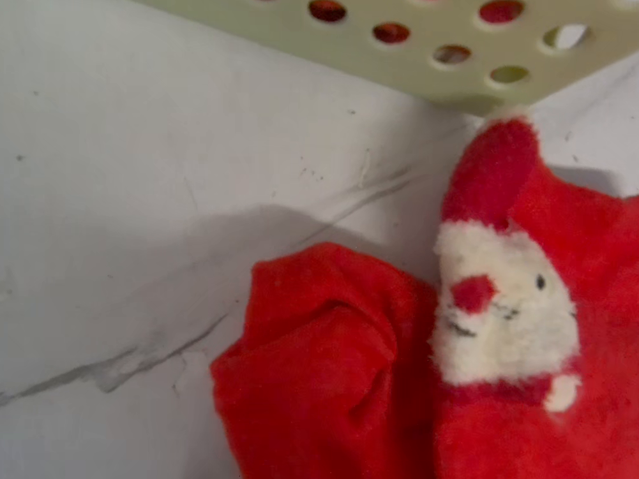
<question>How much distance separates the camera from the small red Santa sock @ (505,373) in millimeters? Roughly is fine. Answer in a sentence.</question>
<answer>The small red Santa sock @ (505,373) appears at a camera distance of 96 mm.</answer>
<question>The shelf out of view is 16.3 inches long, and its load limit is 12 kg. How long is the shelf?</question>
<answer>16.3 inches</answer>
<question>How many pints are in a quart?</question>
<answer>2 pints</answer>
<question>Say the depth of the spot at (451,425). (Unit: millimeters) Roughly is fine. Answer in a sentence.</question>
<answer>The distance from the camera to the spot at (451,425) is 93 mm.</answer>
<question>Compute the depth difference, the spot at (556,106) minus the spot at (482,267). (Unit: millimeters) Roughly is fine. Answer in a sentence.</question>
<answer>Taking the spot at (482,267) as the reference, the spot at (556,106) is farther away by 44 mm.</answer>
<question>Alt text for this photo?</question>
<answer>Soft red fabric with a fuzzy Santa face lies on a marbled white surface beside a plastic basket with holes.</answer>
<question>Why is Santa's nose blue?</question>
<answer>It isn't blue; it's red.</answer>
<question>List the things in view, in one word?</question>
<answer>Basket, fabric</answer>
